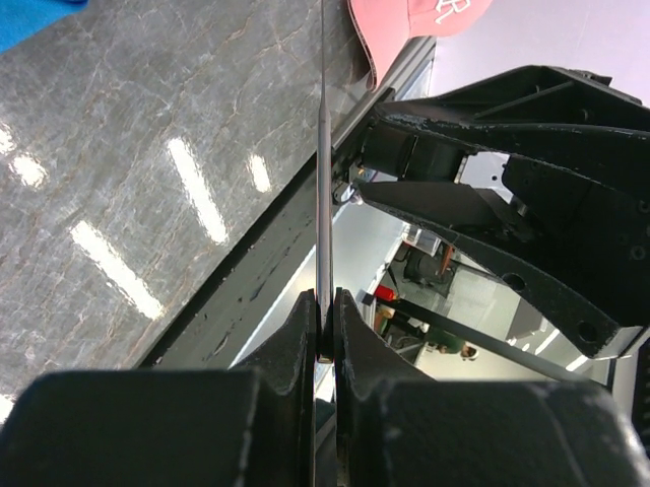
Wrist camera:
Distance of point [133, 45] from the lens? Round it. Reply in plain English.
About 0.21 m from the camera.
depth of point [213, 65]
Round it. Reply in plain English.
It's 0.27 m away.
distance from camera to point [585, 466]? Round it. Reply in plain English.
Roughly 0.03 m from the viewpoint.
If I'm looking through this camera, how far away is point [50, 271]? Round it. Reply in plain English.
Somewhere near 0.22 m.
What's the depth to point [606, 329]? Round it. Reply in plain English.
Looks like 0.15 m.
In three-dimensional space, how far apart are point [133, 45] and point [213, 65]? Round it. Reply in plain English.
Approximately 0.06 m.
